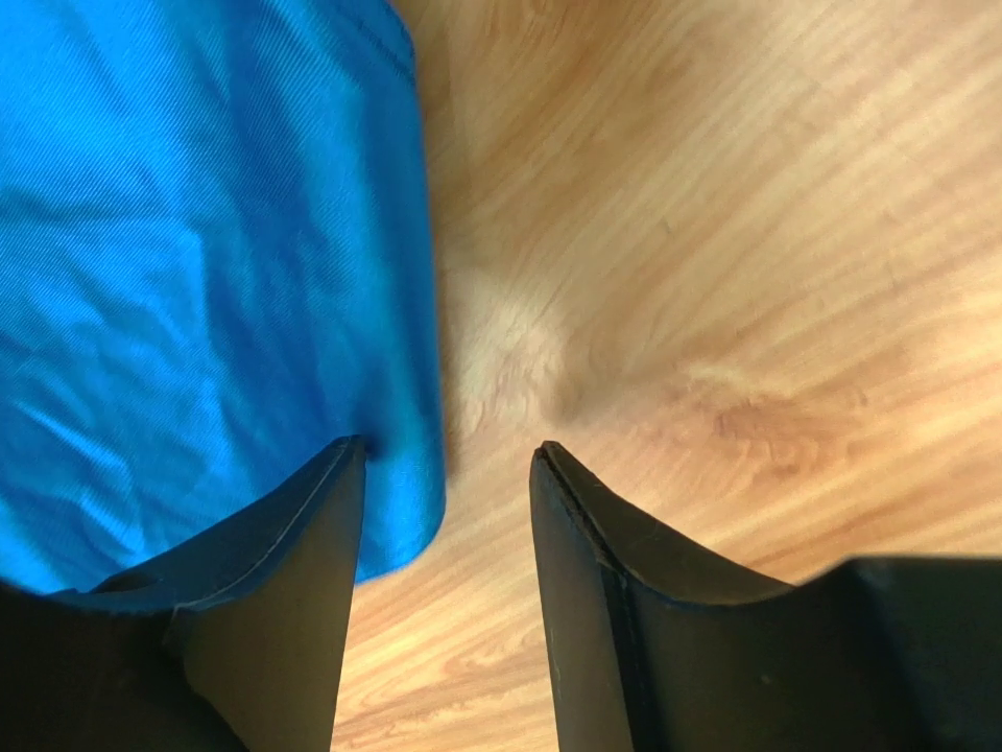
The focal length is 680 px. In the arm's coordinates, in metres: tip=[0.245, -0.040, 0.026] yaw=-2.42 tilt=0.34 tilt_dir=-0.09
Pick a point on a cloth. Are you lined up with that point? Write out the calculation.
Cloth: at (109, 238)
Where the gripper would land: (459, 408)
Error right in the image ≈ -0.080 m
Error up in the image ≈ 0.038 m
Image right, in the arm's axes = (cos(yaw), sin(yaw)) = (cos(-2.42), sin(-2.42)) = (-0.751, -0.661)
Image up, in the arm's axes = (-sin(yaw), cos(yaw)) = (0.661, -0.751)
Move = error right * image right + error up * image up = -0.080 * (-0.751, -0.661) + 0.038 * (0.661, -0.751) = (0.085, 0.024) m
Goal = tip + move = (0.245, -0.040) + (0.085, 0.024) = (0.330, -0.016) m
Length of the move = sqrt(0.085^2 + 0.024^2) = 0.088 m
Lined up (within 0.02 m)? 0.088 >= 0.02, so no
